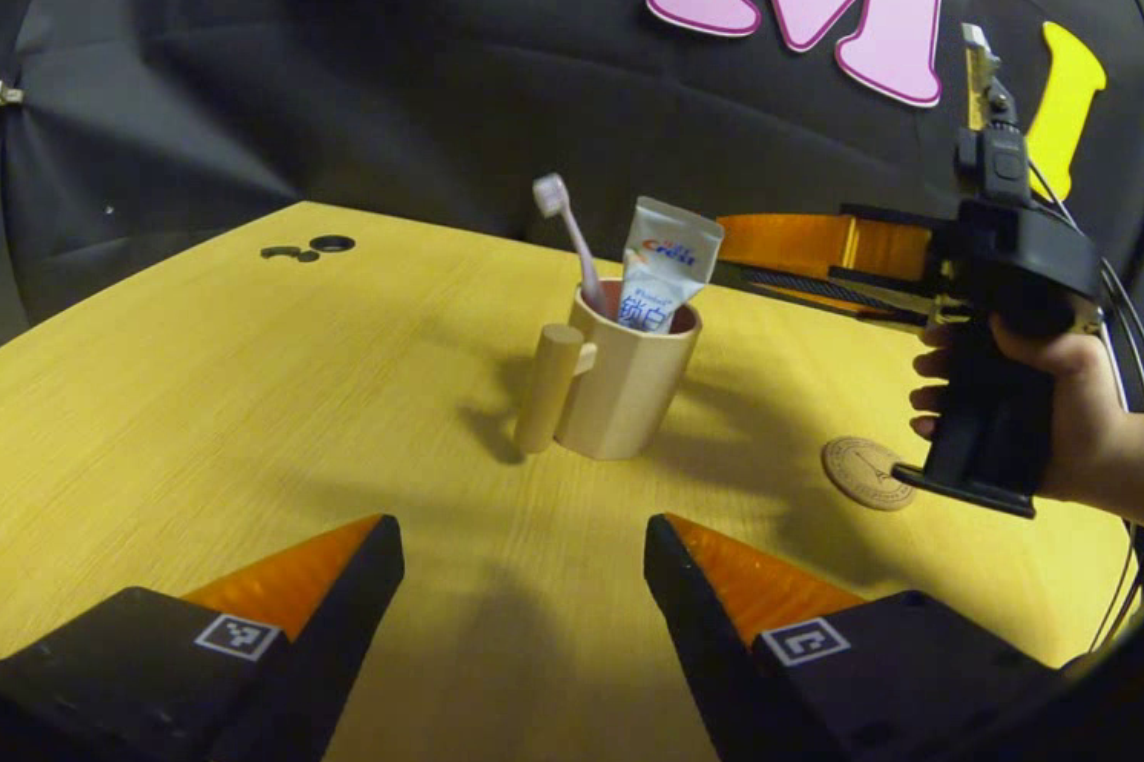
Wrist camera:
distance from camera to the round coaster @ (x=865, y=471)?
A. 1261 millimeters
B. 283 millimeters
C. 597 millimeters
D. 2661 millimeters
B

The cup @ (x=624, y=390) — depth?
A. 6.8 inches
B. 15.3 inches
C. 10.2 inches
C

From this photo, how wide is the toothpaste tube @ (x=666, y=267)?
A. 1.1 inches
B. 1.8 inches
B

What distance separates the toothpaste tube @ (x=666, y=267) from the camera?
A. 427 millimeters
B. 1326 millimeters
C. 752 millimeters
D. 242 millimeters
D

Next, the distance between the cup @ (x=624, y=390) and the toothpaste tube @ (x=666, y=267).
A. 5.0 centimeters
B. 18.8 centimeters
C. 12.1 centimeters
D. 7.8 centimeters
D

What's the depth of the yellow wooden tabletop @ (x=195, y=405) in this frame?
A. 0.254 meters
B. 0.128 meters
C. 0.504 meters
A

